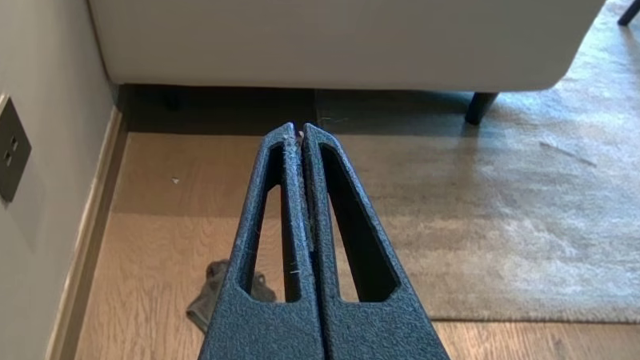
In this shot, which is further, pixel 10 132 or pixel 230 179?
pixel 230 179

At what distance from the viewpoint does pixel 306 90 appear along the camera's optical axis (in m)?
1.19

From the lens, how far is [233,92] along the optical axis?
1.16 metres

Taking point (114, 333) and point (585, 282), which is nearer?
point (114, 333)

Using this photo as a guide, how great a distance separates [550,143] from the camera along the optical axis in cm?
116.3

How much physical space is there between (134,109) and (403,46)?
571 millimetres

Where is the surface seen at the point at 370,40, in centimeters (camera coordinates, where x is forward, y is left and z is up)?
(90.8, -8.2, 23.8)

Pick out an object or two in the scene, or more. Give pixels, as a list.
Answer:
- cloth [214, 292]

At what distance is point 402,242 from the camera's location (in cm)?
94.6

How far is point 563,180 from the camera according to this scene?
1096mm

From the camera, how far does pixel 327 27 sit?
879mm

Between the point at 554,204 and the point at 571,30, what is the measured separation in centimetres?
32.2

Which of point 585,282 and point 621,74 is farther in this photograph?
point 621,74

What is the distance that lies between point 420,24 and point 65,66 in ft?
1.87

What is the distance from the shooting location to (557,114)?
1.23 metres

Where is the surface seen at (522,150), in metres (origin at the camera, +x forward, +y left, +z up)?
(1.137, -0.411, 0.060)

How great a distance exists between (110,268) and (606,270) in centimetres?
84.7

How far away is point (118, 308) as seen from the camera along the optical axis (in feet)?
2.64
